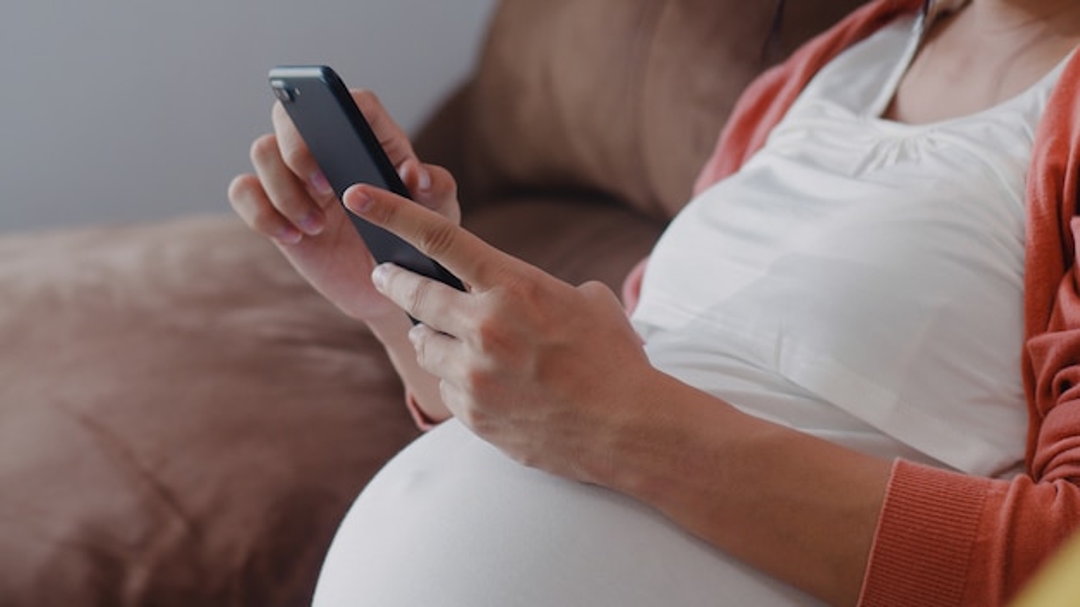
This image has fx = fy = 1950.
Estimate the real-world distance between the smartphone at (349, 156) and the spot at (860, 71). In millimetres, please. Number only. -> 328
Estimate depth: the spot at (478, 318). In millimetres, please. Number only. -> 842
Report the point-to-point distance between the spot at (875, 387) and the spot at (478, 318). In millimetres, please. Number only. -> 186
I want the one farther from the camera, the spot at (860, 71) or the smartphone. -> spot at (860, 71)
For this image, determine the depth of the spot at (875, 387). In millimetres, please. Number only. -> 884
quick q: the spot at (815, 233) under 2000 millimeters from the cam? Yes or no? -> Yes
